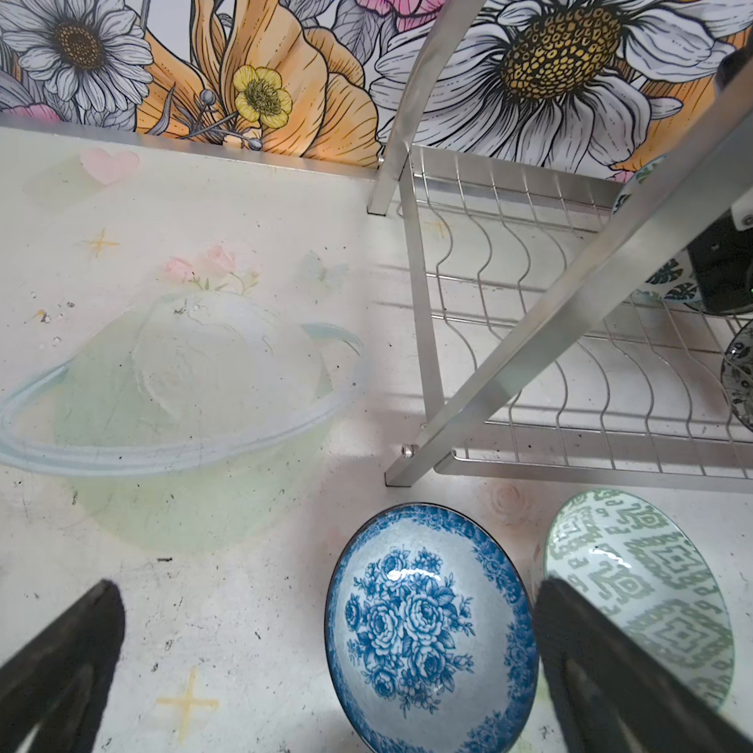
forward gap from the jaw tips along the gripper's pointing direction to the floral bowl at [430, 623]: 4 inches
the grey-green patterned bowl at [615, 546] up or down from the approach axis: down
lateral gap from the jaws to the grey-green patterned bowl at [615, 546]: 8 inches right
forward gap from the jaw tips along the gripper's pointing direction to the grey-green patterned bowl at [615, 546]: 6 inches
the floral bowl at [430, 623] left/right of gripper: right
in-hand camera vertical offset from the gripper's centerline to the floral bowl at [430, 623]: 7 inches down
